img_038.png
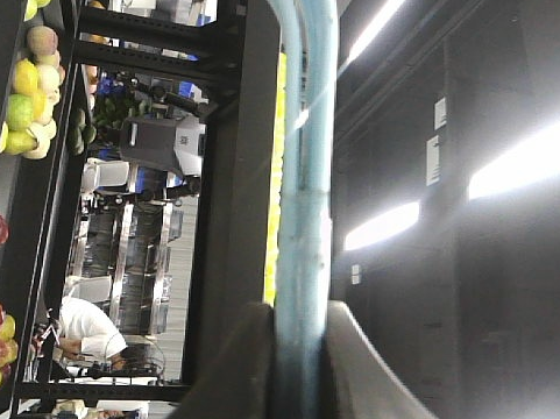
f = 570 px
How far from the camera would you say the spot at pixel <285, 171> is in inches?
4.7 in
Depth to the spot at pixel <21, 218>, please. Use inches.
61.9 in
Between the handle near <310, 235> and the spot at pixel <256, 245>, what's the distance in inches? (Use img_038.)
54.6 in
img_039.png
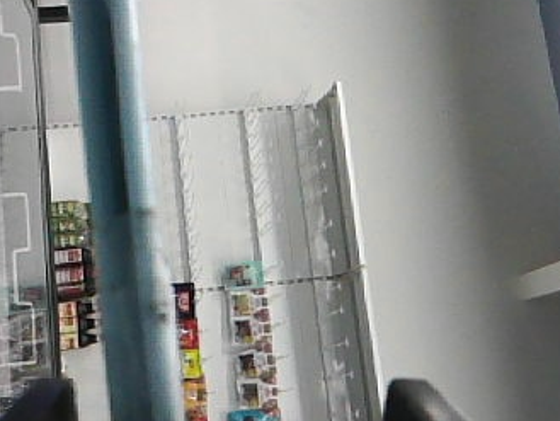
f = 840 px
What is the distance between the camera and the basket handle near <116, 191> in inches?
4.2 in
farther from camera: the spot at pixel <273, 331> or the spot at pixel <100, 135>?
The spot at pixel <273, 331>
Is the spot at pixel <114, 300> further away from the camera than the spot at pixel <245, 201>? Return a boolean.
False
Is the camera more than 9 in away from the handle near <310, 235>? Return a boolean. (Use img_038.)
False
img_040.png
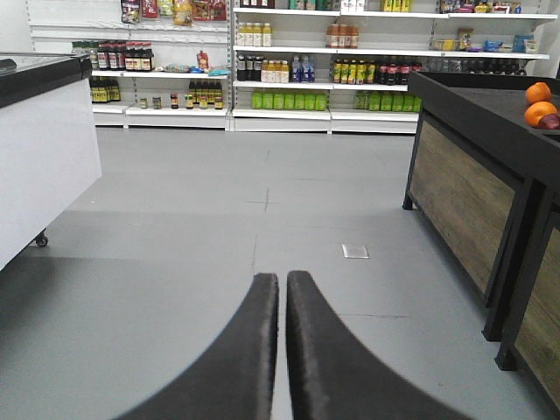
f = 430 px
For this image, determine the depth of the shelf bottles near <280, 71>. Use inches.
152.2 in
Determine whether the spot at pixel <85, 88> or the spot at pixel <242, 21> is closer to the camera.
The spot at pixel <85, 88>
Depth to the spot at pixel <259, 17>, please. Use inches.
156.8 in
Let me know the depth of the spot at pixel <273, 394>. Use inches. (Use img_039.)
160.0 in
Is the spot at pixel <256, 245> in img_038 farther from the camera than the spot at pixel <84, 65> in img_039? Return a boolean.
True
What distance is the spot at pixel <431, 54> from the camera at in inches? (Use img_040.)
149.0 in
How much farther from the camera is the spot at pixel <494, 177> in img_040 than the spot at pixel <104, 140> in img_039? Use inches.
53.4 in
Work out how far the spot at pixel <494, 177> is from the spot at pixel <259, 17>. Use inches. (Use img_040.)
122.1 in
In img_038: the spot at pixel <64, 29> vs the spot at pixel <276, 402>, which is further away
The spot at pixel <64, 29>
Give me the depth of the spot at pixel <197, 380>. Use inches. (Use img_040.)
2.7 in
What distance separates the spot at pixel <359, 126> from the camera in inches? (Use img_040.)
155.9 in
